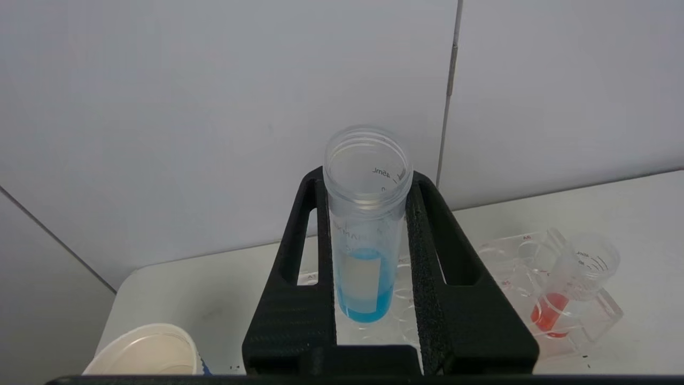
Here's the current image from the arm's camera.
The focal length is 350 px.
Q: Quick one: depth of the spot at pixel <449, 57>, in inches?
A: The depth of the spot at pixel <449, 57> is 11.4 in.
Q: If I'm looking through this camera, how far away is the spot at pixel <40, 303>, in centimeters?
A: From the viewpoint of this photo, the spot at pixel <40, 303> is 43.5 cm away.
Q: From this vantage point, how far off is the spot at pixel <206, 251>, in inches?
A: From the lens, the spot at pixel <206, 251> is about 16.1 in away.
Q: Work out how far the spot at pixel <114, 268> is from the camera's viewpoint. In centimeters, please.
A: In camera coordinates, the spot at pixel <114, 268> has a depth of 40.5 cm.
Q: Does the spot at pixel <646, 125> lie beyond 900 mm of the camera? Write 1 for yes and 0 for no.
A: 0
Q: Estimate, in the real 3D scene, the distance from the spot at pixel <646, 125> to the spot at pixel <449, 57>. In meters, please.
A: Going straight from the spot at pixel <646, 125> to the spot at pixel <449, 57> covers 0.273 m.
